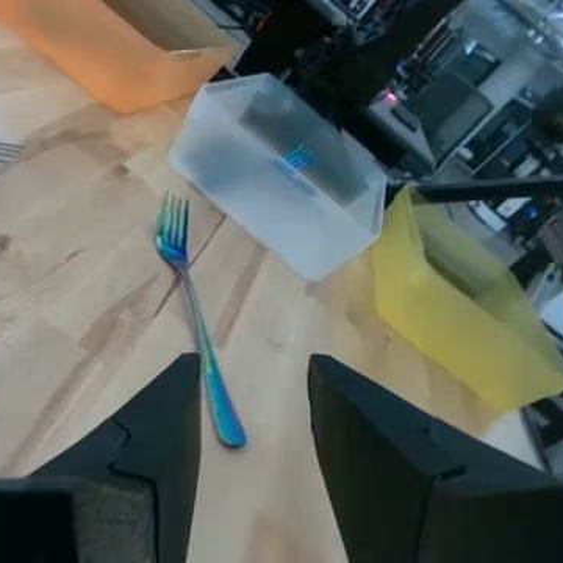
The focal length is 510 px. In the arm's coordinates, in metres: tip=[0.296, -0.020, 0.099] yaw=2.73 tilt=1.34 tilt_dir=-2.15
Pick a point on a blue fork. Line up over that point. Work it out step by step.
Blue fork: at (172, 216)
Going straight down, the gripper lands: below the image
Error right in the image: about 0.025 m
Error up in the image: about 0.250 m
Image right, in the arm's axes = (cos(yaw), sin(yaw)) = (cos(2.73), sin(2.73)) = (-0.916, 0.400)
Image up, in the arm's axes = (-sin(yaw), cos(yaw)) = (-0.400, -0.916)
Move = error right * image right + error up * image up = 0.025 * (-0.916, 0.400) + 0.250 * (-0.400, -0.916) = (-0.123, -0.219) m
New position = tip + move = (0.296, -0.020) + (-0.123, -0.219) = (0.173, -0.239) m
Length of the move = sqrt((-0.123)^2 + (-0.219)^2) = 0.251 m
Lined up to begin with (within 0.02 m)? 0.251 >= 0.02, so no
